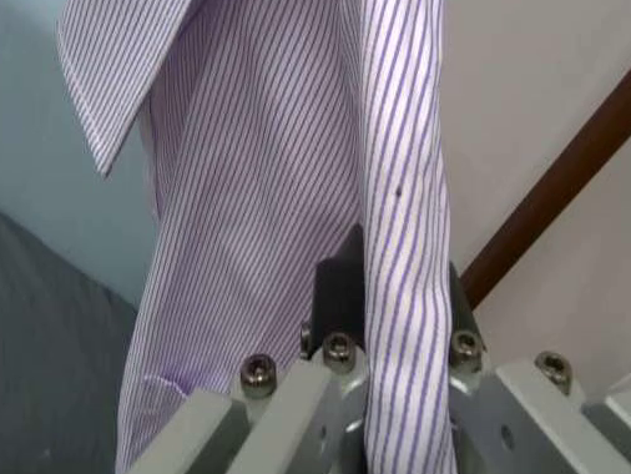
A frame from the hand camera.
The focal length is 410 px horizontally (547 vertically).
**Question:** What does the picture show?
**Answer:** A white and purple striped shirt hangs in front of the camera, with part of it between the gripper's jaws and a brown bar against a pale wall to the right.

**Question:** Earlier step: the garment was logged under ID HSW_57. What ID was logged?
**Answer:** HSW_57

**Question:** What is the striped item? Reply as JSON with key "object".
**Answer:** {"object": "shirt"}

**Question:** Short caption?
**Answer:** Striped shirt at a gripper

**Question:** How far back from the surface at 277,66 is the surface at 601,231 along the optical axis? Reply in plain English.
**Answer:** Estimated 50.2 centimeters.

